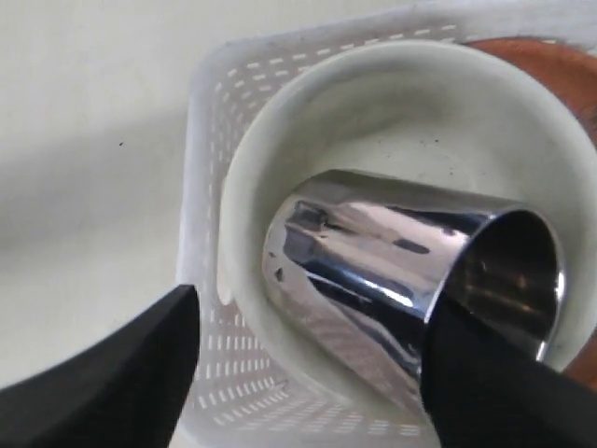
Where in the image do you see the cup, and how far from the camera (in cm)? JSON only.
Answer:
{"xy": [392, 271], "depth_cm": 11.9}

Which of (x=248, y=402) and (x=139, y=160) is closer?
(x=248, y=402)

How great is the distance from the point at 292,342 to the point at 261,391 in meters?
0.055

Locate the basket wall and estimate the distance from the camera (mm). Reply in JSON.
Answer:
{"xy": [210, 140], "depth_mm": 174}

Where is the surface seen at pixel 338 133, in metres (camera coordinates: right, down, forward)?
(0.016, -0.028, 0.180)

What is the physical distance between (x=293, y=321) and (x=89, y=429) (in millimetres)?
94

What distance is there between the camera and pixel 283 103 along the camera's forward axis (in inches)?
6.36

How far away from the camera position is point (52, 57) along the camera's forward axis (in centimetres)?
32.8

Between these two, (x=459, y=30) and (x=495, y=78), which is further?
(x=459, y=30)

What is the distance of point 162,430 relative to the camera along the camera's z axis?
9.5 centimetres

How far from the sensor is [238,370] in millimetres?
182

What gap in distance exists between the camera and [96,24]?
1.084 feet

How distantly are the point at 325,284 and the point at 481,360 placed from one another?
5.4cm

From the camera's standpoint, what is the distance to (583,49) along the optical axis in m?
0.181

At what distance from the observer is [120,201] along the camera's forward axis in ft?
0.909

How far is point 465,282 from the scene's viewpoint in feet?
0.477

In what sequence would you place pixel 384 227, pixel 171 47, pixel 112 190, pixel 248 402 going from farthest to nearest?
1. pixel 171 47
2. pixel 112 190
3. pixel 248 402
4. pixel 384 227

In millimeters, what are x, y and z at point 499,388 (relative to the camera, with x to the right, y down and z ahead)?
(33, 30, 76)

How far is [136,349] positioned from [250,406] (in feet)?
0.337
